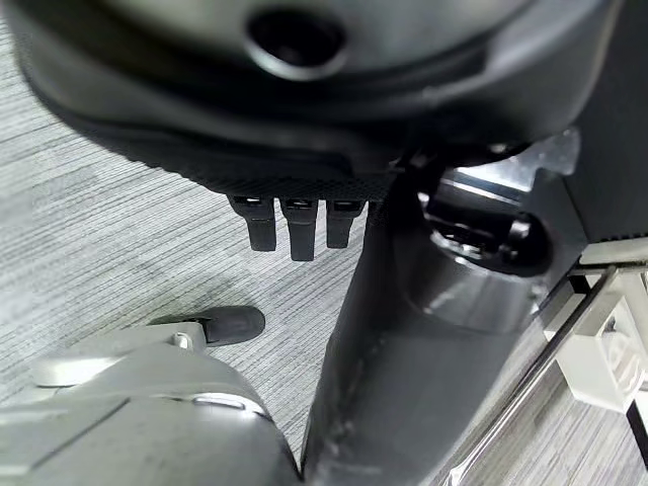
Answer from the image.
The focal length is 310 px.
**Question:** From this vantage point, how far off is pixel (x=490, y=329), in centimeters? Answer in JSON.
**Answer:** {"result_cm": 6.8}

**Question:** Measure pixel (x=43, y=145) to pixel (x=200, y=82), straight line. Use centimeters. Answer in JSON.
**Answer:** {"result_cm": 65.3}

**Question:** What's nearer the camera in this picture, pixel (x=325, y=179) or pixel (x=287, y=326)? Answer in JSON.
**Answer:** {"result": "pixel (x=325, y=179)"}

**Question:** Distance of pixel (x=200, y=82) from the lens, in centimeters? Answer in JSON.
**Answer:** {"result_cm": 5.1}

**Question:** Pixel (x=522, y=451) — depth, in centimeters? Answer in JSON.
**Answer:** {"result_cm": 88.7}

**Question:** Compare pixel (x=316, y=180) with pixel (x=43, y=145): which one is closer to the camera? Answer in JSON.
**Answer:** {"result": "pixel (x=316, y=180)"}

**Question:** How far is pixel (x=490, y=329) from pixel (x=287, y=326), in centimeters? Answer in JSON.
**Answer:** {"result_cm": 59.4}

